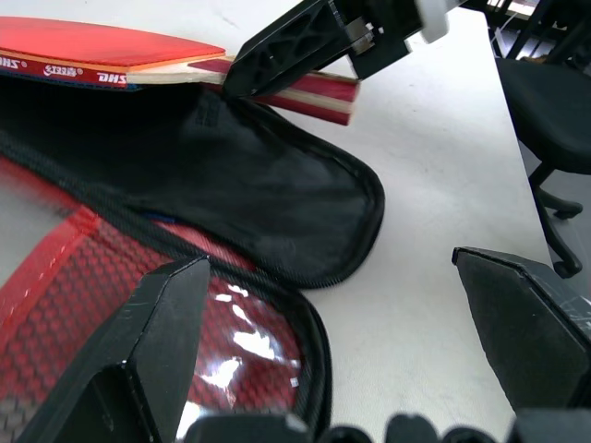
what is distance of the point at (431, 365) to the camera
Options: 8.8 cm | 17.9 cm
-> 17.9 cm
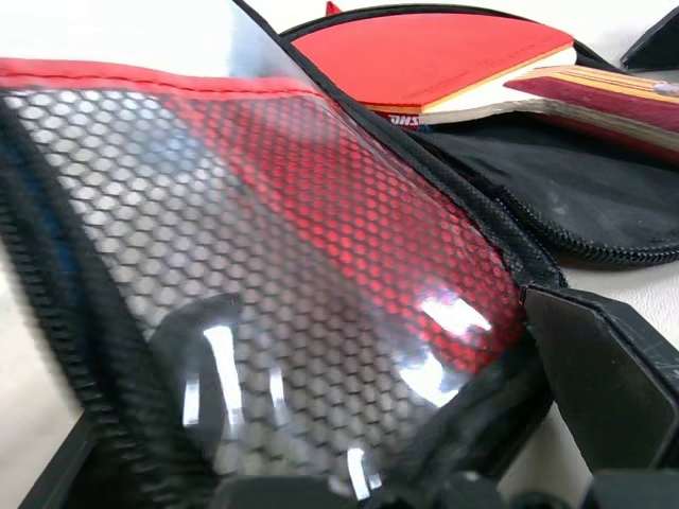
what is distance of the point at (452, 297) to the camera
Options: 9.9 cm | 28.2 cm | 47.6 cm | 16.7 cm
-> 9.9 cm
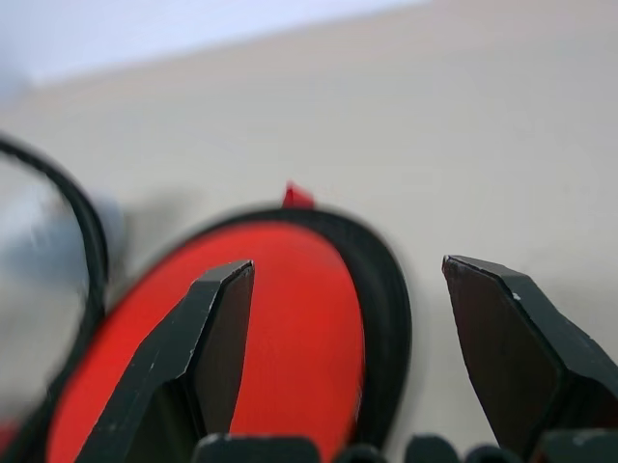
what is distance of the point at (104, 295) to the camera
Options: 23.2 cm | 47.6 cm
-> 23.2 cm
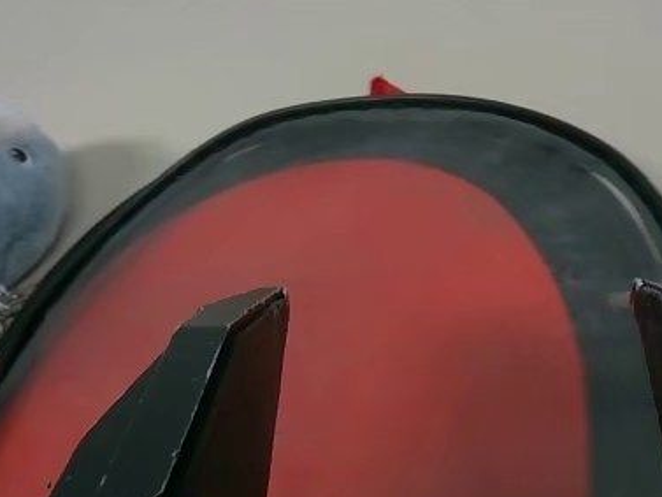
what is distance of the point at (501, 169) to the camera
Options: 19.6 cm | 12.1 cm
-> 19.6 cm
